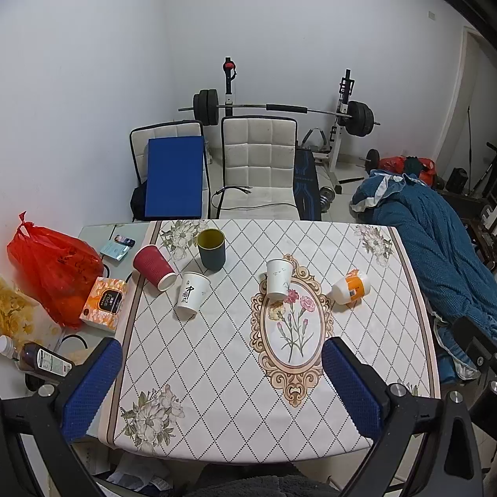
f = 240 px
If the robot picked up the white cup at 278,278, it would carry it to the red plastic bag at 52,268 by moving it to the left in the frame.
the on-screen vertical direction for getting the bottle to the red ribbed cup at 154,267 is up
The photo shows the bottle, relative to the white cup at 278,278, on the left.
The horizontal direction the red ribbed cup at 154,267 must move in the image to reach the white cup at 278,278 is right.
